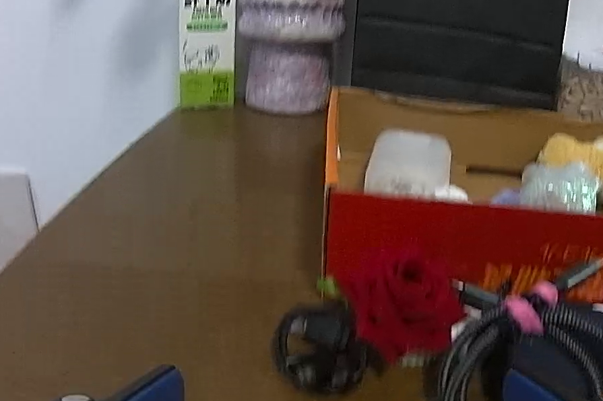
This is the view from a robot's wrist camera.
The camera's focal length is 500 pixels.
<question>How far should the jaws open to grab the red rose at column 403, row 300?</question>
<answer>roughly 0.047 m</answer>
